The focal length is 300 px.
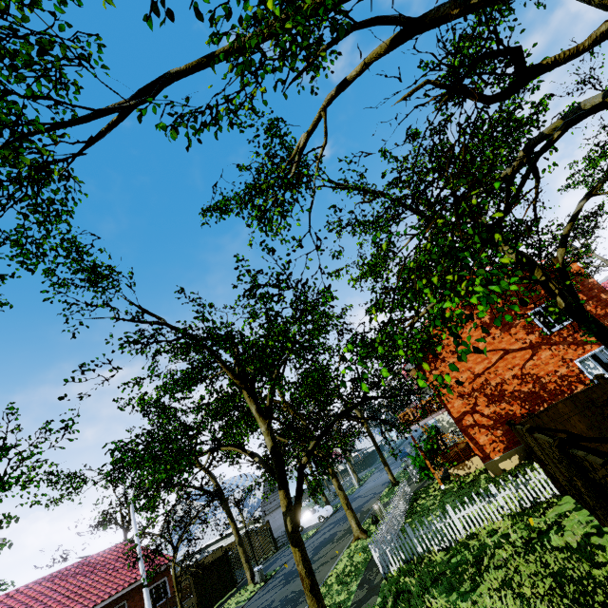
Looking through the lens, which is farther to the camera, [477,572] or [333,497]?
[333,497]

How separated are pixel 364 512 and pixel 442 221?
27.8 m

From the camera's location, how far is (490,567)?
852 centimetres

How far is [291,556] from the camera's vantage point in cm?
2467

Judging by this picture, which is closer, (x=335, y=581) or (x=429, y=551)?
(x=429, y=551)

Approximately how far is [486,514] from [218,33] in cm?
1501

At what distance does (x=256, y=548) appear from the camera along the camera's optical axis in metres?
27.5

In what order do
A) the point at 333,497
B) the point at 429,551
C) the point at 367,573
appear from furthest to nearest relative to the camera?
the point at 333,497 → the point at 367,573 → the point at 429,551

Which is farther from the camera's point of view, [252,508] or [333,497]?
[333,497]

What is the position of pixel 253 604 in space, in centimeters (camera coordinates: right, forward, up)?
(-298, 1780, -1760)

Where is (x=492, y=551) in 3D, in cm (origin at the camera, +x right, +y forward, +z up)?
(566, 912, -743)

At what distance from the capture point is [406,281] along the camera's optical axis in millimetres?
4641

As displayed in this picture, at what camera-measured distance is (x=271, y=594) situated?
1784cm

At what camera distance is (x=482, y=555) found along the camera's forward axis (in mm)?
9328

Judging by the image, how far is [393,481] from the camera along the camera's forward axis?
29.1 m

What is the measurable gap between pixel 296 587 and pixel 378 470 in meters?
38.9

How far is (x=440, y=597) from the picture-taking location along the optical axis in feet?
26.2

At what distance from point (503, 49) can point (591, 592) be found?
31.6 ft

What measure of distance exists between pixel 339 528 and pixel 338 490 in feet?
25.3

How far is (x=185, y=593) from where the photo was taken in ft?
78.0

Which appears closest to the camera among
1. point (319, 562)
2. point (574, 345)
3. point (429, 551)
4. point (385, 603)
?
point (385, 603)

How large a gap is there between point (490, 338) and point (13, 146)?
2029 cm

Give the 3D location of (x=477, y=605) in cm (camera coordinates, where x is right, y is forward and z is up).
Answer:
(415, 729, -723)
